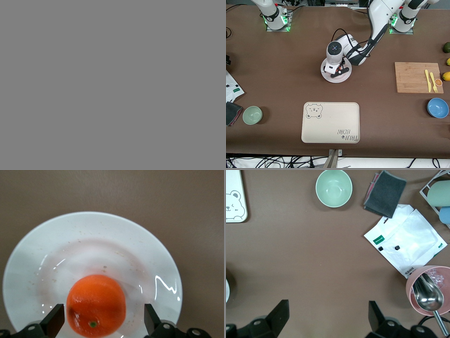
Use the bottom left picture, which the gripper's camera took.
Q: Tell me whether the plate at (x=31, y=261) is left or right of the end effector.
A: Left
Q: Calculate the end-effector-frame translation, excluding approach, that aligns the gripper with the orange at (x=96, y=304). I need it in centimetres. Roughly is fine.
A: 1 centimeter left, 1 centimeter up
